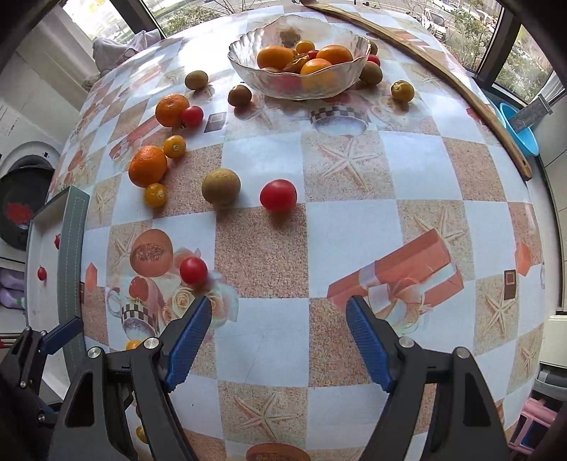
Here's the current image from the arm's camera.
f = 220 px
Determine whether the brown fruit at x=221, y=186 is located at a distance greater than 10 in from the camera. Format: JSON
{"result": false}

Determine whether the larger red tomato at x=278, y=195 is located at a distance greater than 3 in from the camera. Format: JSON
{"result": true}

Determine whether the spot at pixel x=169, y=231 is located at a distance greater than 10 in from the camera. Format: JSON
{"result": false}

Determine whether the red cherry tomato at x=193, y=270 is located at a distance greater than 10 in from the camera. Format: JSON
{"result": false}

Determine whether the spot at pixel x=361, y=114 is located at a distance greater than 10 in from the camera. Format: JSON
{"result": false}

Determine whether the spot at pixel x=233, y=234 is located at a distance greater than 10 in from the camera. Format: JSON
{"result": false}

